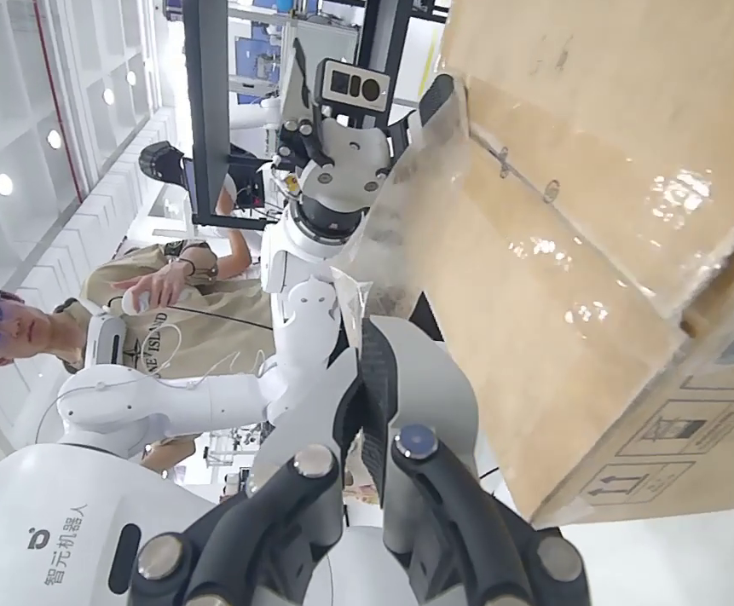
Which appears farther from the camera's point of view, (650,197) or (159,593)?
(650,197)

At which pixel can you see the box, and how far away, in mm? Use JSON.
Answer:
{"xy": [653, 174], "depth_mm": 134}

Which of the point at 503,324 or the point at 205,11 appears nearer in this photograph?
the point at 503,324

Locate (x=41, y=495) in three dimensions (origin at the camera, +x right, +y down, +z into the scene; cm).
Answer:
(-33.2, 19.7, 40.3)

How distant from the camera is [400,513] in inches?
3.29

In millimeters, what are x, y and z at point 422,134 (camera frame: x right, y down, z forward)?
(40, -124, 313)

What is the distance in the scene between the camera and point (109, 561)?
1.235 feet

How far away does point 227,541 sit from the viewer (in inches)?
2.67

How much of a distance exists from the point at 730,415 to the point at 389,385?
144 mm

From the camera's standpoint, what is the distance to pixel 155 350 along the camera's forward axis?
978mm

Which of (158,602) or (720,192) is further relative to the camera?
(720,192)

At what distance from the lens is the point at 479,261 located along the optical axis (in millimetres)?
246

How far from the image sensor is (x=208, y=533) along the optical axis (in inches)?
2.91

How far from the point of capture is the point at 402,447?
0.266 ft

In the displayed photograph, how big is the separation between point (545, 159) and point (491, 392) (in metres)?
0.124

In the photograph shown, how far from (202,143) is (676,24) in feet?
2.548

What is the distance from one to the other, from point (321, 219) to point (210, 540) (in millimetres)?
325

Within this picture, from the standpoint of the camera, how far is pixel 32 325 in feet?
3.179
